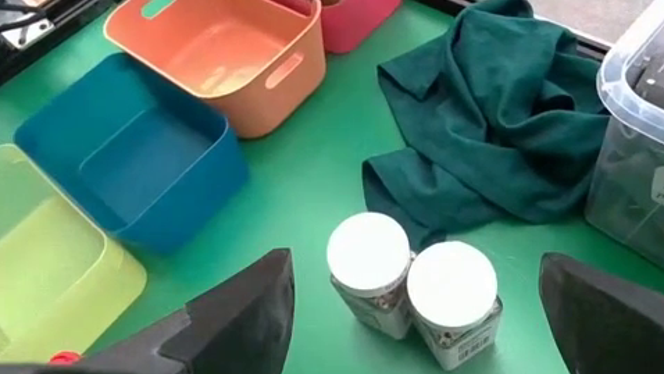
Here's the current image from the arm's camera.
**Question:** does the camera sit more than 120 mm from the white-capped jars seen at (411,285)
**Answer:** yes

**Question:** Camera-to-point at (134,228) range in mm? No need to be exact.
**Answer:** 353 mm

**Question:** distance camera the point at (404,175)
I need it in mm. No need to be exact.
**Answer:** 351 mm

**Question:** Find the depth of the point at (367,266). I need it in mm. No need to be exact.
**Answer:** 240 mm

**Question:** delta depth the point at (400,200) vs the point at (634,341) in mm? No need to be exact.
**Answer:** 277 mm

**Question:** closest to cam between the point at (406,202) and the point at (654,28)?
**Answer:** the point at (654,28)

